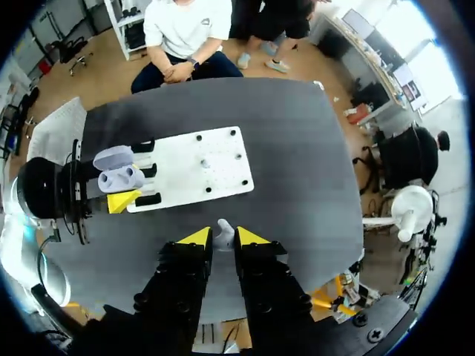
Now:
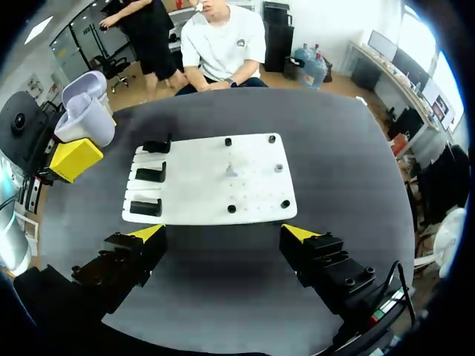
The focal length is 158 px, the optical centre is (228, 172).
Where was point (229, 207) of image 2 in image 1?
[207, 189]
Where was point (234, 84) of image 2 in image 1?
[197, 65]
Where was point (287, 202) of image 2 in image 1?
[246, 181]
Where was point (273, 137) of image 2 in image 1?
[234, 131]
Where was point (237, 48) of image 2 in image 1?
[202, 26]
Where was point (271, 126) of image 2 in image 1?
[233, 116]
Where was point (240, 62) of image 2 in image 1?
[203, 39]
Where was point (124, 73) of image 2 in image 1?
[81, 52]
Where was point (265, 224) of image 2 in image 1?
[232, 196]
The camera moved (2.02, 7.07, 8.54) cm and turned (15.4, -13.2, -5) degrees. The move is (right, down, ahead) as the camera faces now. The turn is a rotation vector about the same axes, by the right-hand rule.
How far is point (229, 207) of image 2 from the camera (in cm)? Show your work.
Match in image 1: (207, 189)
Lens distortion: small
Without the rotation = (207, 189) rotated by (-15.4, 13.2, 5) degrees = (240, 234)
Disparity in y = 234 − 207 = 27 px
Pixels from centre = 234 − 172 = 62 px
Depth = (focal length × move down − pixels from centre × move ahead) ÷ disparity = (158 × 7.07 − 62 × 8.54) ÷ 27 = (1117.06 − 529.48) ÷ 27 = 587.58 ÷ 27 = 21.8 cm
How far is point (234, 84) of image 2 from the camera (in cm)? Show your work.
Match in image 1: (197, 65)
Lens distortion: too large to triangulate
Depth by eye ≈ 64.4 cm
